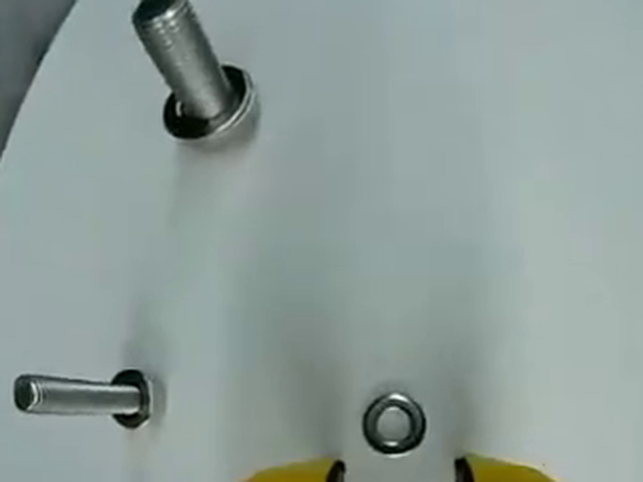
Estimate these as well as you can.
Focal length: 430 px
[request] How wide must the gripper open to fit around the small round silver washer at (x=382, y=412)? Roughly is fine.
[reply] 2 cm
